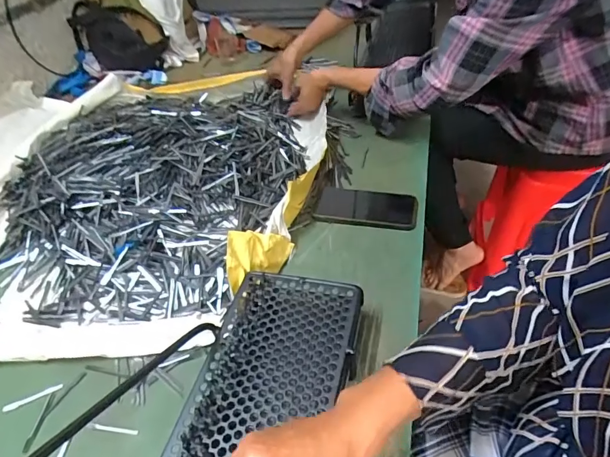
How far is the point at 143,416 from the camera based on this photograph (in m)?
0.462

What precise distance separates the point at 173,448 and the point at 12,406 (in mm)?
271

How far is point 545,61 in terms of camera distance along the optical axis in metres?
0.713

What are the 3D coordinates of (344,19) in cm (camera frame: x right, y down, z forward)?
(8.7, -46.5, 89.3)

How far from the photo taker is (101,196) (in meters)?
0.717

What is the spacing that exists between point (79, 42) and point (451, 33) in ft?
3.746

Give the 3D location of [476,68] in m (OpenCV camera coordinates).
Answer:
(0.282, -0.262, 0.659)

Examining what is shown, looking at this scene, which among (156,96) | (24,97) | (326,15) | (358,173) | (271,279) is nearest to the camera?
(271,279)

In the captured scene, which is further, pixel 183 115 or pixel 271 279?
pixel 183 115

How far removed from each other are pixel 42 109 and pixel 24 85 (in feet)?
0.351

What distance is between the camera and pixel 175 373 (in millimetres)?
498

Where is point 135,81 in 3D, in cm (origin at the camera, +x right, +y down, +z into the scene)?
(-51.1, -44.5, 121.4)

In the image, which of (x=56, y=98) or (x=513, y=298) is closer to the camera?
(x=513, y=298)

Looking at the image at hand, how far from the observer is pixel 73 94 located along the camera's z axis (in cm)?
115.8

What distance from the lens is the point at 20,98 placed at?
110.5cm

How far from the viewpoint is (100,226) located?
26.85 inches

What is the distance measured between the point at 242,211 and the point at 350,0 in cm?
54.8

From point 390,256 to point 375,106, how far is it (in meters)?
0.323

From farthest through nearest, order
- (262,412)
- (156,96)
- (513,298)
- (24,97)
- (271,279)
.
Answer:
1. (24,97)
2. (156,96)
3. (271,279)
4. (262,412)
5. (513,298)

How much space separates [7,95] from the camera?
3.539 feet

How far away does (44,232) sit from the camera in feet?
2.187

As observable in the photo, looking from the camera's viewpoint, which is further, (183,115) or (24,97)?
(24,97)

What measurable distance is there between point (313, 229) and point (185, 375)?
28.7cm
